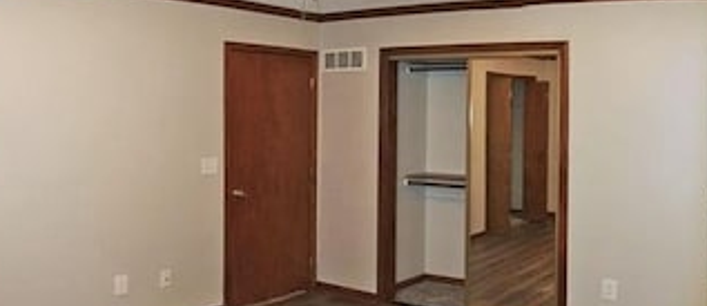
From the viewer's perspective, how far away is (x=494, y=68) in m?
6.08

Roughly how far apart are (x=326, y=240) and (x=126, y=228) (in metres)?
1.90

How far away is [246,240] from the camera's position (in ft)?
19.0

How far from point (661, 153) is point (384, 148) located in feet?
6.07

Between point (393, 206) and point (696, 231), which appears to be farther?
point (393, 206)

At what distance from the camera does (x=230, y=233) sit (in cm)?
566

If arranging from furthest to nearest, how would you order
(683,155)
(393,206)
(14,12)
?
(393,206) > (683,155) > (14,12)

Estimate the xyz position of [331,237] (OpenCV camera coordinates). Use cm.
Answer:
(-18, 65, 639)

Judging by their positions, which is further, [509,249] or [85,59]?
[509,249]

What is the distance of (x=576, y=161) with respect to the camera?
5.38 metres

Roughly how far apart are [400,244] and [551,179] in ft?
4.04

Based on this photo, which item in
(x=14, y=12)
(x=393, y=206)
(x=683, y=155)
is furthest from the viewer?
(x=393, y=206)

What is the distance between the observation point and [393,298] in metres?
6.18

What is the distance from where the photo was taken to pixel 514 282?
651 cm

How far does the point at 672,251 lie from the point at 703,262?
0.58ft

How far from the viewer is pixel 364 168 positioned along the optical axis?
6214 millimetres

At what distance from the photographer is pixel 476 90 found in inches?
234

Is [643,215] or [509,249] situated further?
[509,249]

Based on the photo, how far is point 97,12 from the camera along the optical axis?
186 inches

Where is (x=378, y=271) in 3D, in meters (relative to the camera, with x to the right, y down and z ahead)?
(0.17, 0.87, 6.16)

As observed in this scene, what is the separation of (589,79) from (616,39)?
11.2 inches

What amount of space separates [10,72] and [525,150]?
13.7ft

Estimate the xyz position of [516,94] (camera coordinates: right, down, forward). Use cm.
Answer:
(125, -45, 661)
